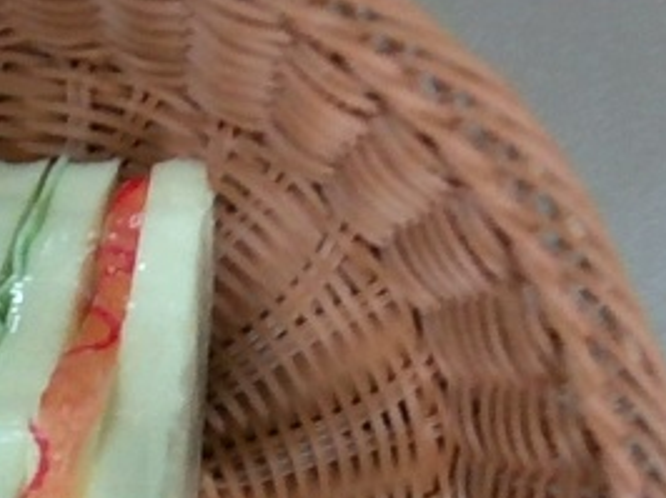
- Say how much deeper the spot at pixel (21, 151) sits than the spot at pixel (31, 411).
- around 5.5 centimeters
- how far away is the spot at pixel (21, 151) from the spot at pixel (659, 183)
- around 14.8 centimeters
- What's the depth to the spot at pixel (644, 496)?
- around 18.6 centimeters
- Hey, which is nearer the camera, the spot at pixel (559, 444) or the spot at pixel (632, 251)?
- the spot at pixel (559, 444)
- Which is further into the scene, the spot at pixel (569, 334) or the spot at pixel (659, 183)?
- the spot at pixel (659, 183)
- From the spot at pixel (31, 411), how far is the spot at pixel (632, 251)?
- around 14.9 centimeters
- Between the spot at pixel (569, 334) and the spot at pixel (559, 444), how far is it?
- around 3.0 centimeters
